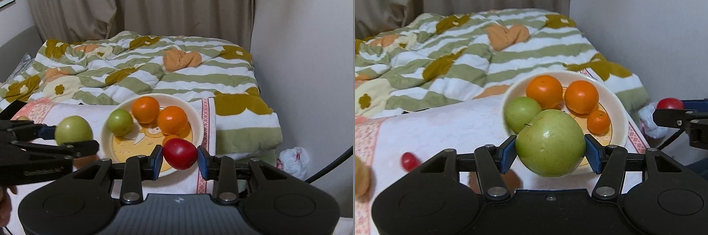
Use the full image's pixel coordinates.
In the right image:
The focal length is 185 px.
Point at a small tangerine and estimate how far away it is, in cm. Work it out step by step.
Location: (599, 121)
Opposite edges: (596, 135), (600, 110)
Span in pixels = √((600 − 596)² + (135 − 110)²) = 25 px
Real span ≈ 3.9 cm
Depth = focal length × real span / span in pixels = 185 × 3.9 / 25 = 28.9 cm
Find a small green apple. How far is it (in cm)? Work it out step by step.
Location: (521, 114)
Opposite edges: (505, 124), (533, 98)
Span in pixels = √((533 − 505)² + (124 − 98)²) = 38 px
Real span ≈ 5.3 cm
Depth = focal length × real span / span in pixels = 185 × 5.3 / 38 = 25.8 cm
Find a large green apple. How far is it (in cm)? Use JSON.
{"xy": [550, 142], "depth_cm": 11.6}
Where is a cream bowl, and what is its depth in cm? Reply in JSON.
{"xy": [620, 112], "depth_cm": 29.0}
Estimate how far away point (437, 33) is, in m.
0.839
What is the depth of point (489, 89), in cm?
56.6
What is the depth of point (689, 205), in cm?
4.2
